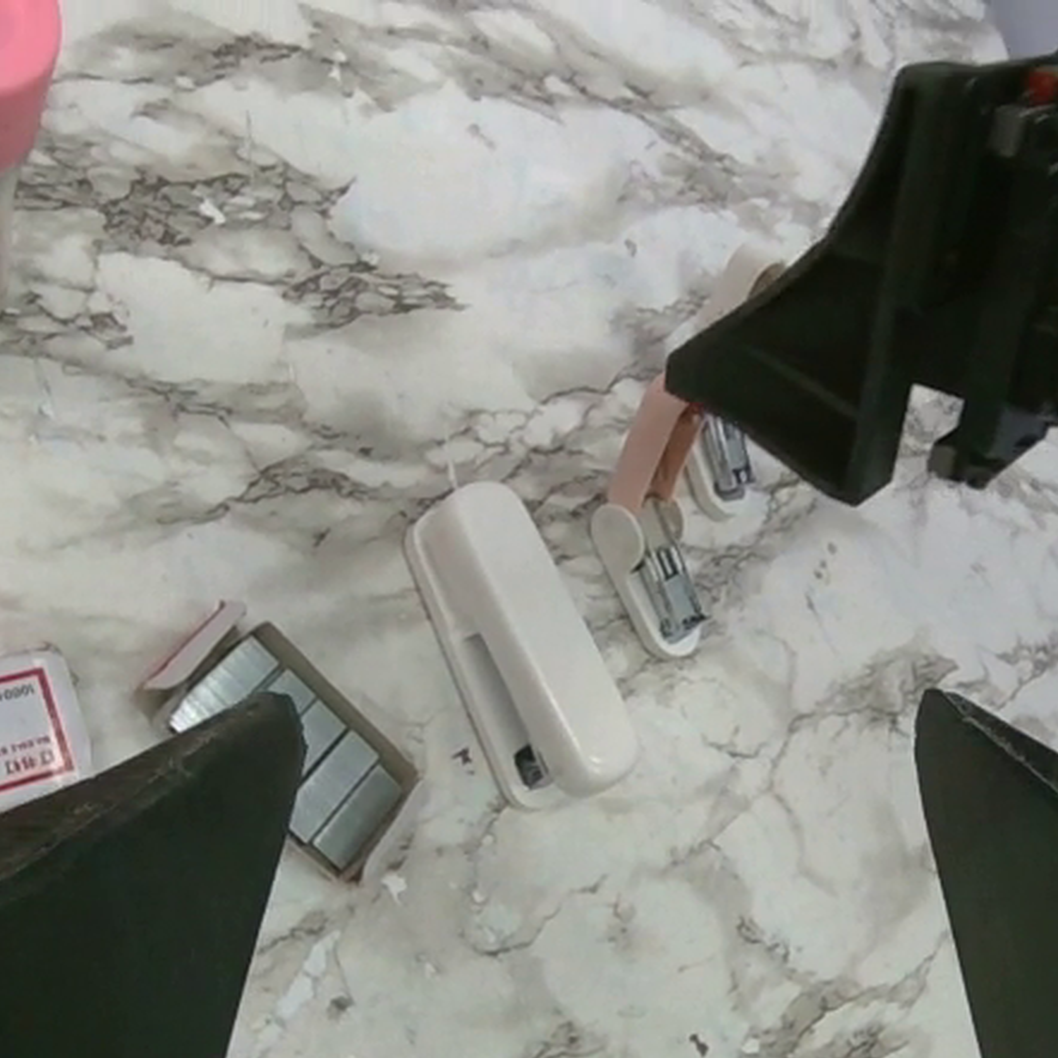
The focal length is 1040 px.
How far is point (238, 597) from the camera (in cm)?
30.7
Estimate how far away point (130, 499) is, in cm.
29.5
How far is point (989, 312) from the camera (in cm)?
23.7
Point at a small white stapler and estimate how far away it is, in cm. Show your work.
Pixel: (537, 688)
Endpoints: (452, 496), (583, 795)
Size in the image = √((583 - 452)² + (795 - 496)²) = 326 px
Real size ≈ 10.1 cm
Depth = focal length × real size / size in the image = 1040 × 10.1 / 326 = 32.2 cm
